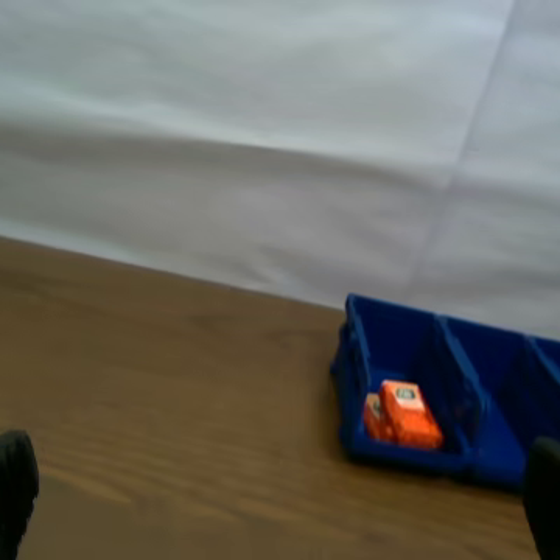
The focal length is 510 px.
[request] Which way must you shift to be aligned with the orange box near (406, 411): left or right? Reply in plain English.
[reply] Right, as far as I can tell.
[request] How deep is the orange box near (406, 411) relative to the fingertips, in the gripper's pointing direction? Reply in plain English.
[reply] The orange box near (406, 411): 25.9 cm.
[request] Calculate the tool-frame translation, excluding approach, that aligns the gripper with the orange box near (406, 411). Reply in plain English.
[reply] You'd move 9.7 cm right and 20.7 cm down.
